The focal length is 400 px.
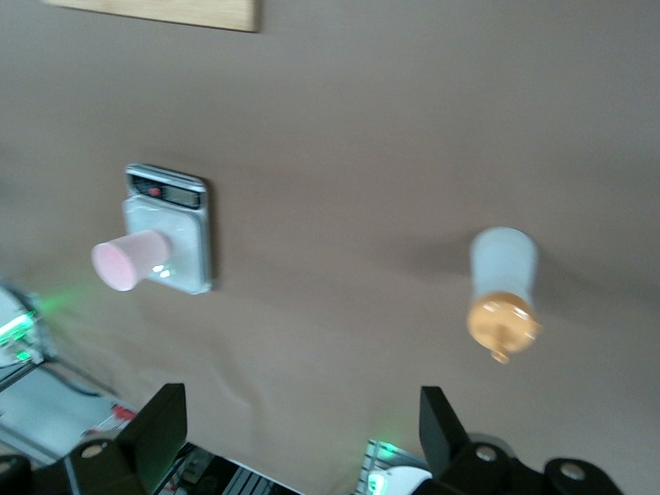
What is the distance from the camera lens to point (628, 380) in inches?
19.15

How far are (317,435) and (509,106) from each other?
65.0 centimetres

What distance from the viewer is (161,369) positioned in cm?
86.0

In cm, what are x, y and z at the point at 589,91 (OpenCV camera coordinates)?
(24.7, -15.2, 38.0)

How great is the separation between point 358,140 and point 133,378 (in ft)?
2.580

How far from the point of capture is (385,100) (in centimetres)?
45.5

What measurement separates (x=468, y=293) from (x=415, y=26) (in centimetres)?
32.1

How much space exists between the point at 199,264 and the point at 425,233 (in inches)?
13.88

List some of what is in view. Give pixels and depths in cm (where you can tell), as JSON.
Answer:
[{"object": "bottle", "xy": [502, 271]}, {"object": "cup", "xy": [129, 260], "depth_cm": 55.6}]

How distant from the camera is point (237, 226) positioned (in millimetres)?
613

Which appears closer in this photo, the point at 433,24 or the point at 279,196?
the point at 433,24

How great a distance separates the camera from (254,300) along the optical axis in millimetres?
667

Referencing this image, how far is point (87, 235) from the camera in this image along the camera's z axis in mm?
760

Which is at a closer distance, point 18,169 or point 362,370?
point 362,370

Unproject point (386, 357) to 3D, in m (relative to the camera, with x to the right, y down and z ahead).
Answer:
(0.083, 0.167, 0.615)

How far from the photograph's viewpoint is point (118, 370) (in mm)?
930

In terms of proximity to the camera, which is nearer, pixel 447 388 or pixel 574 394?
pixel 574 394

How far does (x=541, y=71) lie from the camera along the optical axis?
0.388m
